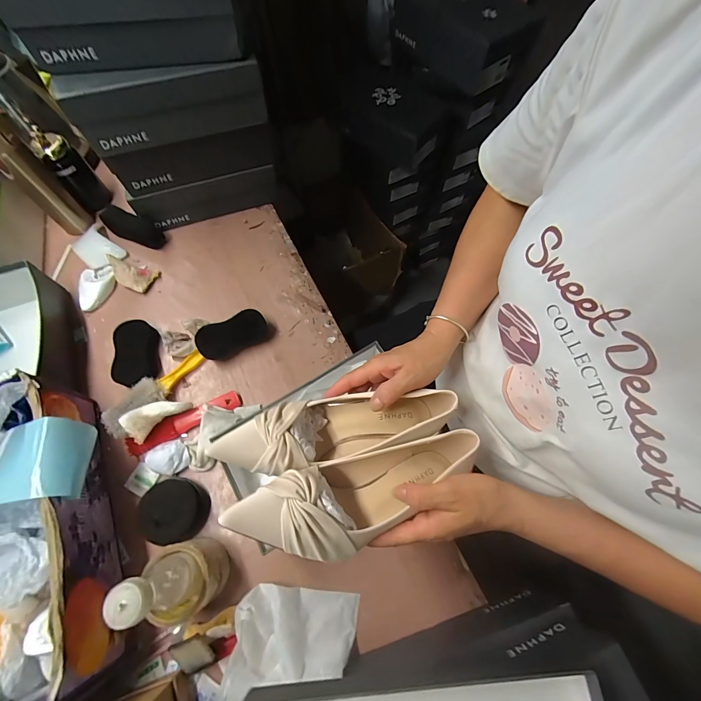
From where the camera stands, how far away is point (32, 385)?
456 millimetres

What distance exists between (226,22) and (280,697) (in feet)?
2.60

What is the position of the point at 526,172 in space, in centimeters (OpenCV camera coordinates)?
(15.9, -16.1, 30.3)

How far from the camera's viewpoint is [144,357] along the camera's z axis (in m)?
0.61

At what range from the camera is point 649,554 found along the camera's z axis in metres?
0.26

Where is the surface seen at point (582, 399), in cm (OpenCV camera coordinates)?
(16.3, 3.4, 23.3)

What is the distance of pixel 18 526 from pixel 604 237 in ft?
2.27

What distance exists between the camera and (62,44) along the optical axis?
0.46m

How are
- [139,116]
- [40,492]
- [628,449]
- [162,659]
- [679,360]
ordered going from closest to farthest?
1. [679,360]
2. [628,449]
3. [40,492]
4. [162,659]
5. [139,116]

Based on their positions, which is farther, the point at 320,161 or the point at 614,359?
the point at 320,161

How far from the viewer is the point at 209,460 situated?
1.798 ft

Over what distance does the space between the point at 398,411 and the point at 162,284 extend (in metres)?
0.58

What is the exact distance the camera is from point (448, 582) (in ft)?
1.63

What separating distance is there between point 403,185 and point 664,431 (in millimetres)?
995

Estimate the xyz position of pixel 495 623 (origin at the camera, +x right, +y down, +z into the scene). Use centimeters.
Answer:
(18.4, 34.7, 41.5)

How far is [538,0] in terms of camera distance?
1097 mm

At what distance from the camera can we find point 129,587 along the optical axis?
33.3 centimetres

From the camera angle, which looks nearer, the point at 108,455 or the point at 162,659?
the point at 162,659

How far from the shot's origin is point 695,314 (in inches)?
6.61

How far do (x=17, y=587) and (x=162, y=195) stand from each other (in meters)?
0.65

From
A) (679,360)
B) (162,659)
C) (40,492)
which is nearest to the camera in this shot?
(679,360)

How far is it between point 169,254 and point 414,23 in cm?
81.5

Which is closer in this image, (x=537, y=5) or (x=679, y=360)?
(x=679, y=360)
